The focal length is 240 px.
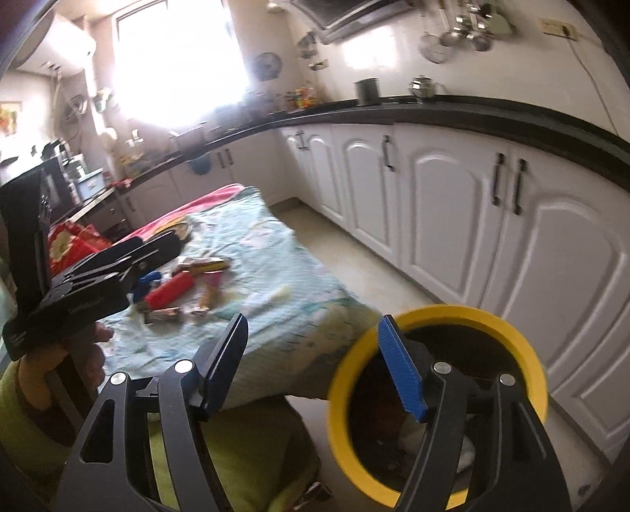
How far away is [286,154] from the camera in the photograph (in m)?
1.654

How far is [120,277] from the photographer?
0.328 ft

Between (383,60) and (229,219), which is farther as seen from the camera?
(383,60)

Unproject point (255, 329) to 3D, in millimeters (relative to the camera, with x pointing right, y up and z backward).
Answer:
(-70, -87, -280)

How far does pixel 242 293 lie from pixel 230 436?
0.677 ft

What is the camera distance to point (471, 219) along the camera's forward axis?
0.533 meters

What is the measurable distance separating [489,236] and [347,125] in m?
0.667

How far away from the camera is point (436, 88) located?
873 millimetres

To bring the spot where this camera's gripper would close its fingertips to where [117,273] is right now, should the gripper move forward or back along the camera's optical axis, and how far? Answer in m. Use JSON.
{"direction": "back", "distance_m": 0.030}

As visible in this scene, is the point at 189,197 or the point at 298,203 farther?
the point at 298,203

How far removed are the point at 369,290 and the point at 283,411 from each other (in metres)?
0.813

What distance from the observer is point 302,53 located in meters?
1.649

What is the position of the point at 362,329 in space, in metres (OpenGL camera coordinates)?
(0.066, -0.096, -0.309)

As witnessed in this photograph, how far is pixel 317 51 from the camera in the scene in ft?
4.880

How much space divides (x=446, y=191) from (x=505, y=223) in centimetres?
19.7

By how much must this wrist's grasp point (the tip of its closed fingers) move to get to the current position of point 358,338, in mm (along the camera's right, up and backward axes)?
(60, -71, -176)

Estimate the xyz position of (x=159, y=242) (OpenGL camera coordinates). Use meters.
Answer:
(-0.109, 0.011, -0.146)

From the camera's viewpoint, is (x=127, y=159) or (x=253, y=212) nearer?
(x=253, y=212)

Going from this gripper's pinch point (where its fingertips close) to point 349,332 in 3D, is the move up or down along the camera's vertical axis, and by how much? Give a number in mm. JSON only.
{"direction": "down", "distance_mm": 58}

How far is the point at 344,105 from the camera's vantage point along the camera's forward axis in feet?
3.934

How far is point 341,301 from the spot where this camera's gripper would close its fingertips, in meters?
0.182

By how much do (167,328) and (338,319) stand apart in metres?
0.255

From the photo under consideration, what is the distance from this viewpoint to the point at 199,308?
329 mm

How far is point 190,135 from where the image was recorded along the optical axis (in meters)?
1.421

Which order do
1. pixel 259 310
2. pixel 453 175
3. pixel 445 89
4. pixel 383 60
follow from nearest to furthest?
1. pixel 259 310
2. pixel 453 175
3. pixel 445 89
4. pixel 383 60

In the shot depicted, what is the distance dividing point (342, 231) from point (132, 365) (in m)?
1.358

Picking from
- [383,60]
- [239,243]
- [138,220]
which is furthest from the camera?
[138,220]
